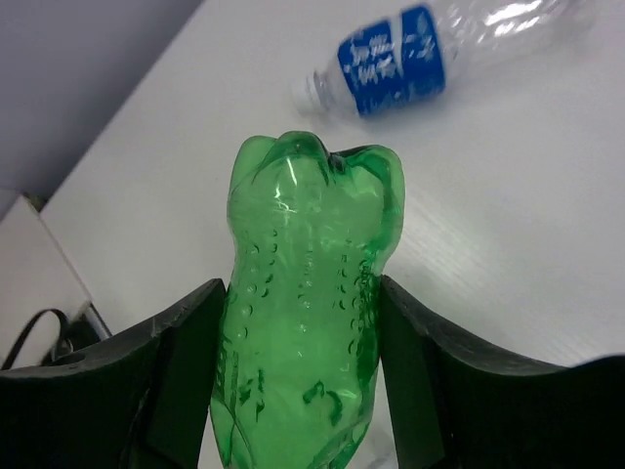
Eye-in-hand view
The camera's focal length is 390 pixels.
Find the distance between the green bottle and the camera.

~108 mm

Which is the closer of the two, pixel 497,165 or pixel 269,219?

Pixel 269,219

How far does the camera sit from pixel 20,138?

~414 mm

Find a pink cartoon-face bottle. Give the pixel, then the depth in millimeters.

Not in view

